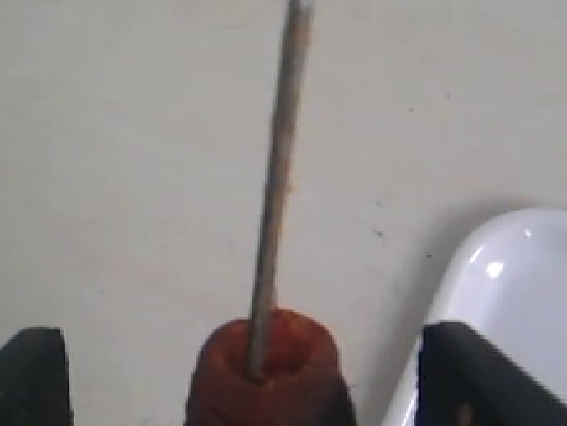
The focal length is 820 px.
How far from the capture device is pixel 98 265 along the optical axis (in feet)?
1.285

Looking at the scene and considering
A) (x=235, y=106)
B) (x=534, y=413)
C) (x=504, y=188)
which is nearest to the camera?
(x=534, y=413)

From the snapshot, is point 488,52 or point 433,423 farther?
point 488,52

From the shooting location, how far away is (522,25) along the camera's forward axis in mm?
339

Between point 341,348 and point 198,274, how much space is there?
76mm

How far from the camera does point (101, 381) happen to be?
1.203 ft

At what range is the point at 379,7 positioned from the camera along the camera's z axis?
374 millimetres

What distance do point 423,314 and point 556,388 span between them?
5.2cm

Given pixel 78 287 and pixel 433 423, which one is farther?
pixel 78 287

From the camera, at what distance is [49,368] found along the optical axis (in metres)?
0.106

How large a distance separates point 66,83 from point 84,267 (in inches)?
4.53

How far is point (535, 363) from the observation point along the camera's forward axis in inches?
11.34

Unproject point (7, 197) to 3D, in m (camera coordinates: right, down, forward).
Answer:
(-0.148, -0.008, 0.436)

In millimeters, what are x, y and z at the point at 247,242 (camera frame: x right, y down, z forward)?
(-16, 13, 359)

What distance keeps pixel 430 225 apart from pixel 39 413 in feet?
0.785

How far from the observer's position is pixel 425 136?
1.115 feet

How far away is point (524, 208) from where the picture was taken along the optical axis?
12.17 inches

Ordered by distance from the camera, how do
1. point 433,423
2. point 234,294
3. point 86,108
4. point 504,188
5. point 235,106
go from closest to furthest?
point 433,423 < point 504,188 < point 234,294 < point 235,106 < point 86,108

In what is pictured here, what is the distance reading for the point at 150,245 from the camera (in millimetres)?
382

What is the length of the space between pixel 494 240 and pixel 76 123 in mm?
236

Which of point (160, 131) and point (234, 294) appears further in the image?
point (160, 131)

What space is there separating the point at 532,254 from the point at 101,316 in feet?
0.628

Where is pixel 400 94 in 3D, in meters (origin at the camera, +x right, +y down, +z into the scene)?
(0.049, -0.050, 0.352)
